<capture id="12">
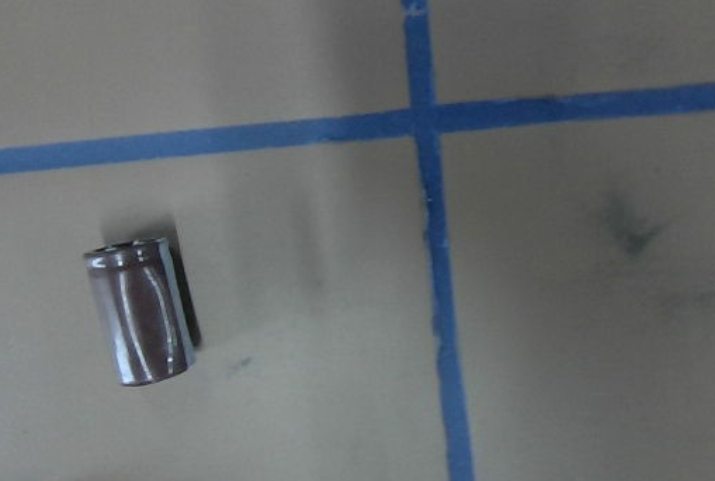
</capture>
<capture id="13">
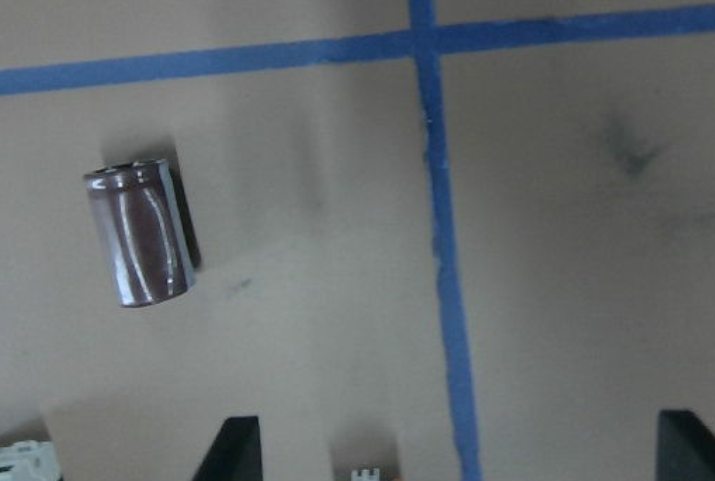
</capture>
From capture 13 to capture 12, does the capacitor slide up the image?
no

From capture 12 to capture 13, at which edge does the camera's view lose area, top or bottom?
top

